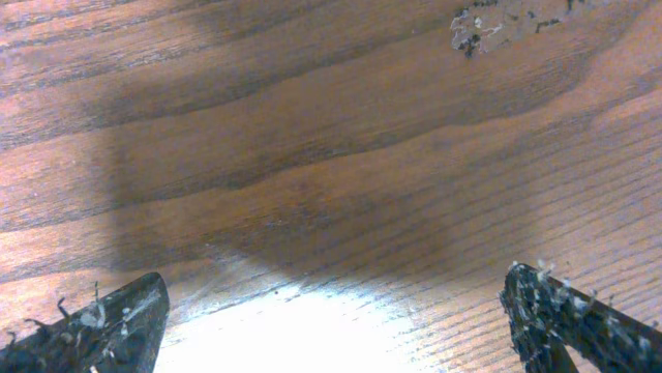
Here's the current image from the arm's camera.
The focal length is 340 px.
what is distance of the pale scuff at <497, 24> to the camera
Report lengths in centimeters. 11.1 centimeters.
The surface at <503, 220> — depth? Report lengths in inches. 4.6 inches.
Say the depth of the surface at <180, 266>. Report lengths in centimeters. 10.6 centimeters.
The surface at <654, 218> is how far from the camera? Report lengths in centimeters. 12.3 centimeters.
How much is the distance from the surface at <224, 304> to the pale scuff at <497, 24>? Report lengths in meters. 0.129 meters.
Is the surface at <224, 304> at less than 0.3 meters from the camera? Yes.
